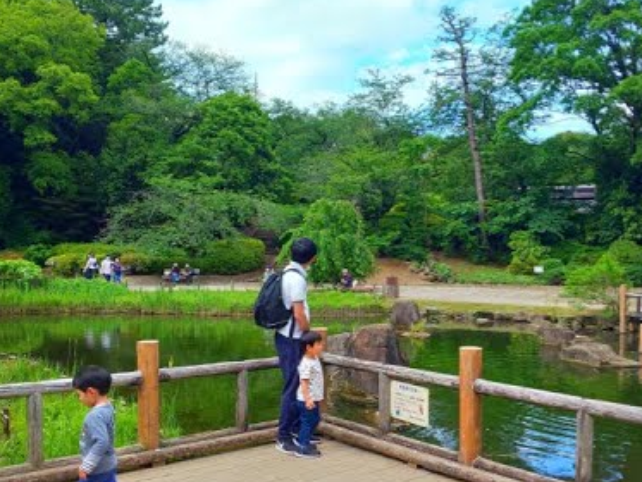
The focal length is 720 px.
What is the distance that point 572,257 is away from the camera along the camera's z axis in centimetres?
2864

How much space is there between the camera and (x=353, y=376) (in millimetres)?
11359

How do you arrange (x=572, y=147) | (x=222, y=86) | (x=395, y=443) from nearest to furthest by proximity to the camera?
(x=395, y=443) → (x=572, y=147) → (x=222, y=86)

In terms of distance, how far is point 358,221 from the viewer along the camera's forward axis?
24.5 metres

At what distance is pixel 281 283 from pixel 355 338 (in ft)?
21.4

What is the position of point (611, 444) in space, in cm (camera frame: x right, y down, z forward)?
(356, 249, 856)

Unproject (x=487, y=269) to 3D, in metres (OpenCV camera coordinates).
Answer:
(7.24, 1.23, 30.84)

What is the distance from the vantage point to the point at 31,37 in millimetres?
30048

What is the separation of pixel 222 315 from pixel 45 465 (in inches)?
608

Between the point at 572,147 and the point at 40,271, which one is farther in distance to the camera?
the point at 572,147

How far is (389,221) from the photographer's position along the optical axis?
1258 inches

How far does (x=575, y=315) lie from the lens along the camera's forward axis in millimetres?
18902

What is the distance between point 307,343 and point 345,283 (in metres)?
18.5

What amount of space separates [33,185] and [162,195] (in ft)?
22.0

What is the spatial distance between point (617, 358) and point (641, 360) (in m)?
0.88

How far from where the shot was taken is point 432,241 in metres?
33.2

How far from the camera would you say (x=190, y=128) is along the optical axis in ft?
112

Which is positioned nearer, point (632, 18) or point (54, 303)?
point (54, 303)

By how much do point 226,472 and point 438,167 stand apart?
3068 cm

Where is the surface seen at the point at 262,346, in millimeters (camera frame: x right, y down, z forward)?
(-1221, 2227, 15101)

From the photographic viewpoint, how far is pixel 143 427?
5.15 m

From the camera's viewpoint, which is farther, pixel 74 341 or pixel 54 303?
pixel 54 303

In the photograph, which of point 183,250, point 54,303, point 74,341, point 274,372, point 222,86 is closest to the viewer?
point 274,372
